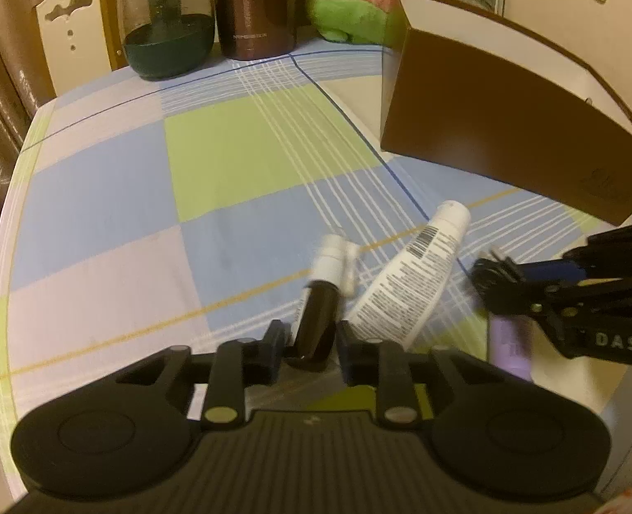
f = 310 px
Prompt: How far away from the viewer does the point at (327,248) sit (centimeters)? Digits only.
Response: 19.2

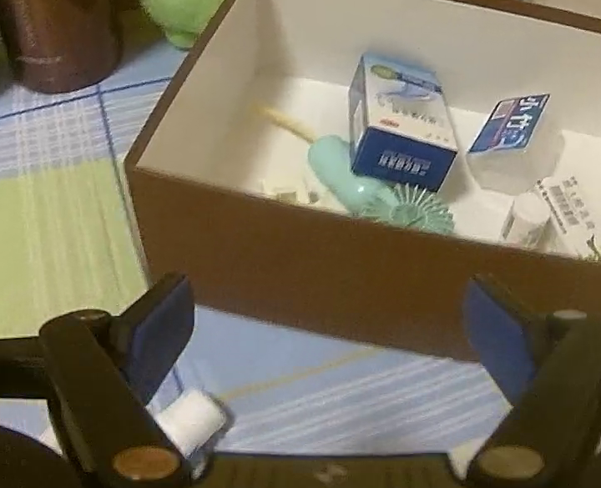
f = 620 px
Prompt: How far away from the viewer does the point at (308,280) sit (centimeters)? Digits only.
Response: 33.4

